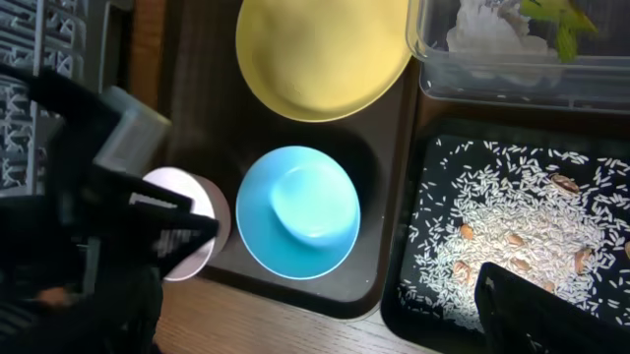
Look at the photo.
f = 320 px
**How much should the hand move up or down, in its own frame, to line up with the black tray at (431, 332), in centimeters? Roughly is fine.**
The up/down move of the end effector in its own frame that lines it up with the black tray at (431, 332) is 17 cm down.

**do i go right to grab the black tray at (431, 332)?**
yes

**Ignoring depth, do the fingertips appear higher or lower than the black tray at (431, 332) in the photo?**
In the photo, the fingertips appear higher than the black tray at (431, 332).

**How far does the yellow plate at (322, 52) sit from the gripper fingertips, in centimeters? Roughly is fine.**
About 28 cm straight-line.

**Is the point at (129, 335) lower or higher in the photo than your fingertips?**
The point at (129, 335) is lower in the photo.

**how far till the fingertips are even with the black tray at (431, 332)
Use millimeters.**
The black tray at (431, 332) is 128 mm ahead.

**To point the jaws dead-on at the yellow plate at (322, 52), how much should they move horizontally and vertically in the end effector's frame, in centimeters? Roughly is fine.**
The gripper should go 1 cm right and 5 cm up.

